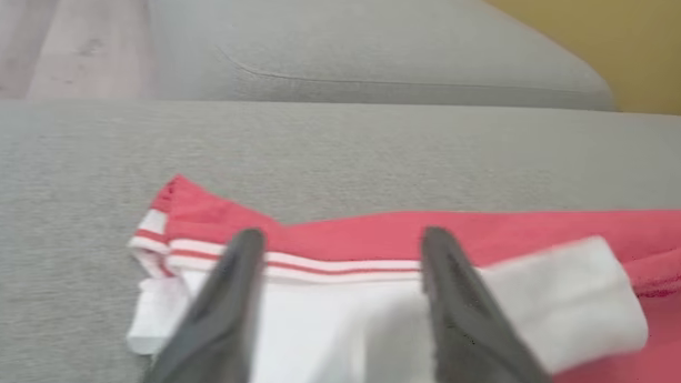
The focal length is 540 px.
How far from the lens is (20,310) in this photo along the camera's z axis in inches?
7.36

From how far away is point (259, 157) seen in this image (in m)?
0.305

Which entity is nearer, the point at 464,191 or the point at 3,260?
the point at 3,260

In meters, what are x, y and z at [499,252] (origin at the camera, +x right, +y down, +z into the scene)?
(0.067, 0.026, 0.227)

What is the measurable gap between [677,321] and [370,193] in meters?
0.149

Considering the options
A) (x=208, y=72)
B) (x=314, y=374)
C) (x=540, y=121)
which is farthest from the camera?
(x=208, y=72)

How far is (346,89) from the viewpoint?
22.76 inches

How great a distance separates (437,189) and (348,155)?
58 mm

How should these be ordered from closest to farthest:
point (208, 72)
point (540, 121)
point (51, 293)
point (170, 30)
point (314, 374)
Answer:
1. point (314, 374)
2. point (51, 293)
3. point (540, 121)
4. point (208, 72)
5. point (170, 30)

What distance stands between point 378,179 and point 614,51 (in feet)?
2.105

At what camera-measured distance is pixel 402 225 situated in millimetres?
238

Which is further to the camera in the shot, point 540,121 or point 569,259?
point 540,121

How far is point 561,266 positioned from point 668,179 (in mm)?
248

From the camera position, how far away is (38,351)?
0.174 m

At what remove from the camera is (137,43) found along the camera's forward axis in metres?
1.479

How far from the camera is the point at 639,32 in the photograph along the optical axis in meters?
0.748

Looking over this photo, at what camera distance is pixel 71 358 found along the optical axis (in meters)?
0.175

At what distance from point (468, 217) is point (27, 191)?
202mm

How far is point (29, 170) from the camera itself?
26.2 centimetres

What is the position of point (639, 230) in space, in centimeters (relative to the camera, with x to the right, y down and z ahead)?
(14.0, 1.8, 25.2)

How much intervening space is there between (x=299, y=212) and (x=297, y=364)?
107 mm

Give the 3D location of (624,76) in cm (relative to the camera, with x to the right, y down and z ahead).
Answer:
(40.5, -16.4, 77.0)

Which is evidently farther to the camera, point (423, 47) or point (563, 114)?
point (423, 47)
